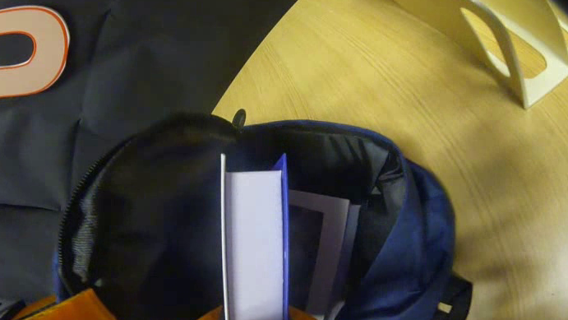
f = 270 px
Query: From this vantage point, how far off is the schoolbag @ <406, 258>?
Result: 17.5 cm
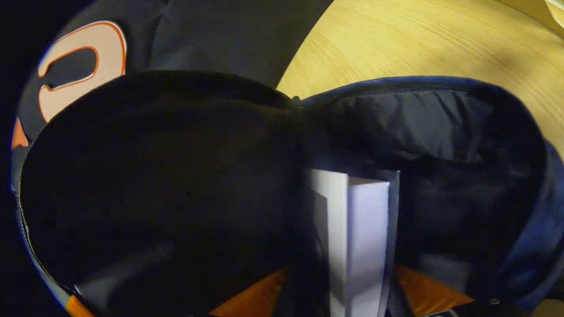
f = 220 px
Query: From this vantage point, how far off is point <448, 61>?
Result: 14.9 cm
